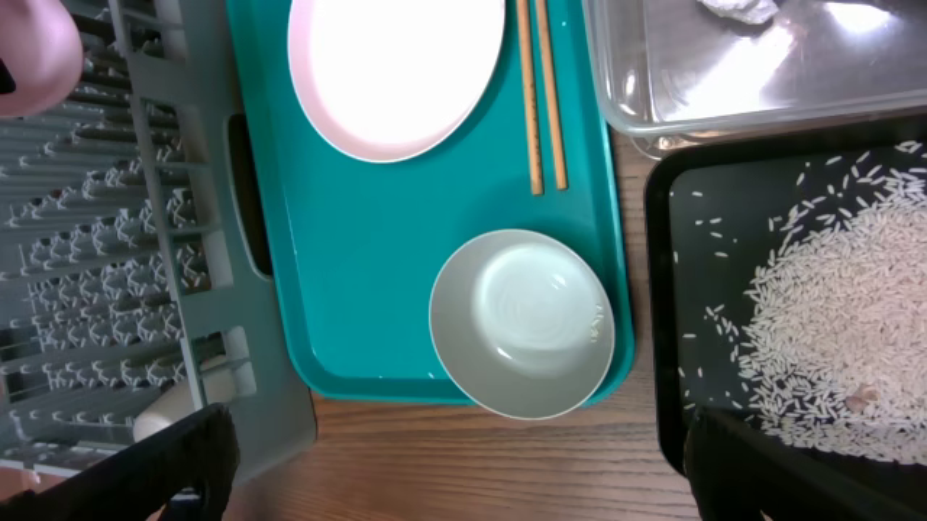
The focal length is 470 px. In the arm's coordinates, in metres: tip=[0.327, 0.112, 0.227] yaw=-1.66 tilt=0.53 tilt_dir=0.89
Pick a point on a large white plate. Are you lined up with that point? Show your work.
Large white plate: pixel (394, 58)
Spot straight below the gripper: (616, 269)
Error right in the picture ≈ -0.170 m
Error up in the picture ≈ 0.147 m
Picture right, in the arm's axes = (cos(yaw), sin(yaw)) = (cos(-1.66), sin(-1.66)) = (-0.089, -0.996)
Picture up, in the arm's axes = (-sin(yaw), cos(yaw)) = (0.996, -0.089)
Move = error right × picture right + error up × picture up = -0.170 × (-0.089, -0.996) + 0.147 × (0.996, -0.089) = (0.162, 0.156) m
Target = tip + move = (0.327, 0.112) + (0.162, 0.156) = (0.489, 0.268) m
Length of the move = √(0.162² + 0.156²) = 0.225 m
Lined up (within 0.02 m)? 0.225 ≥ 0.02, so no
